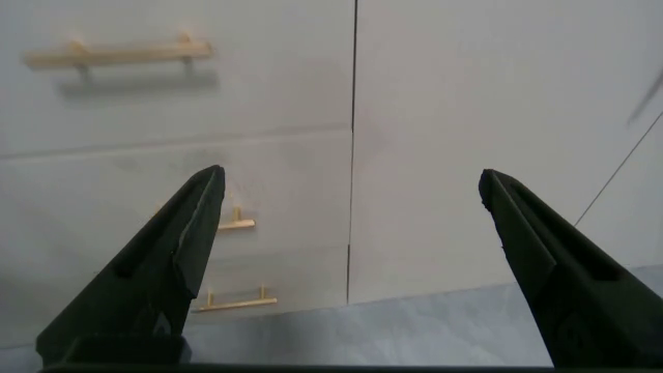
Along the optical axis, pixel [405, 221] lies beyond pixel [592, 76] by 14.7 centimetres.
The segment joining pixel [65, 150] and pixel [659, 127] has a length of 74.4 centimetres.
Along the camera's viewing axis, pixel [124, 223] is 44.9 centimetres out.
